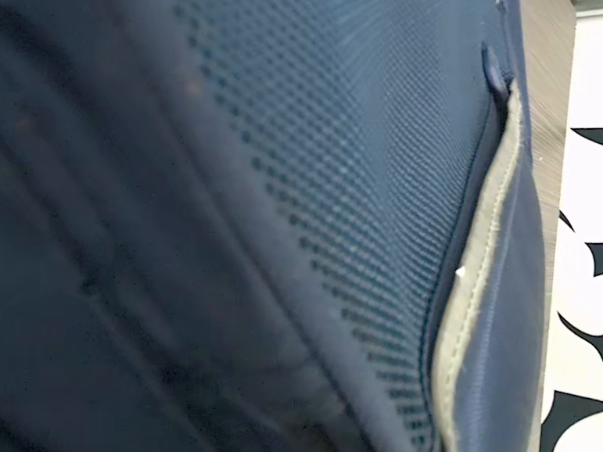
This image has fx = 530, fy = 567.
how much further back is point x=497, y=77 compared to point x=278, y=53
I need it in inches. Digits only.
4

Which is nearer to us in this shot, point x=425, y=29 or point x=574, y=258?
point x=425, y=29

Is point x=311, y=51 in excess of 1 inch from the lens? Yes or no?
yes

In three-dimensional space, how far apart are point x=278, y=53 and point x=555, y=23, in inches? Digits only.
25

